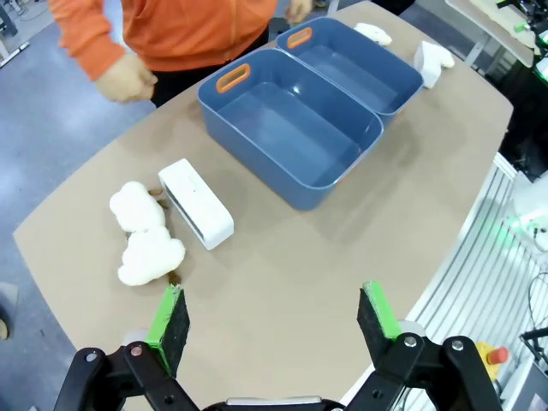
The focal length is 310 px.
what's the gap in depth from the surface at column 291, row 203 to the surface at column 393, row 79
around 117mm
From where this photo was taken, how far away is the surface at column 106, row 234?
around 464mm
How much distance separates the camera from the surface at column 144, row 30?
around 524mm
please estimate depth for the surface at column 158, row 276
around 428mm
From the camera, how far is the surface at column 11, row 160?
around 1454mm
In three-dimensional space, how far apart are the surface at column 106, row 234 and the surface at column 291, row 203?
around 313mm
